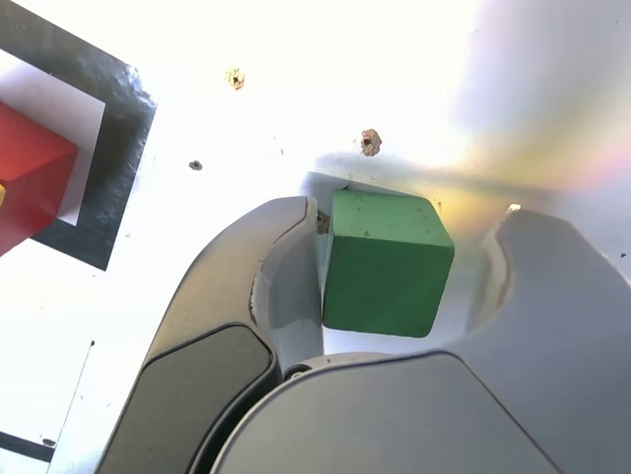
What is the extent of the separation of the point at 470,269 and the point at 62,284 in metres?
0.197

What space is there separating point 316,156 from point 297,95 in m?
0.024

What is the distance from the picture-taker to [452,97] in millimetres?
137

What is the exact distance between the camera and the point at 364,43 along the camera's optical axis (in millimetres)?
130

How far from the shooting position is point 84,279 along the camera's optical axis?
0.617 feet

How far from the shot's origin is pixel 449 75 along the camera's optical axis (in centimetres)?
13.3

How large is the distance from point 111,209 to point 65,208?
0.021 m

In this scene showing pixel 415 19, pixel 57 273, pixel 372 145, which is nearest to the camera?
pixel 415 19

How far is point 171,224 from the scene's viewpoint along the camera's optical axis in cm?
16.9

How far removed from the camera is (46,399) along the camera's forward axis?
0.775ft

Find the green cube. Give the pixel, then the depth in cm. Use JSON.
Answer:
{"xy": [384, 265], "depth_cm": 11.7}

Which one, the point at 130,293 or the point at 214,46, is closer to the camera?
the point at 214,46

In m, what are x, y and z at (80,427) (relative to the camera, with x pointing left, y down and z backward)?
(0.151, 0.123, -0.248)

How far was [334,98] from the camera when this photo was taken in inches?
5.49

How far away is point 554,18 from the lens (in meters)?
0.123

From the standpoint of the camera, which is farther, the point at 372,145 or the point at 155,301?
the point at 155,301

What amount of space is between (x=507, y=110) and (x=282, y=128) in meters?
0.082

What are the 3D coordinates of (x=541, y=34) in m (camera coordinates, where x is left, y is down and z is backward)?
(-0.076, -0.067, -0.126)
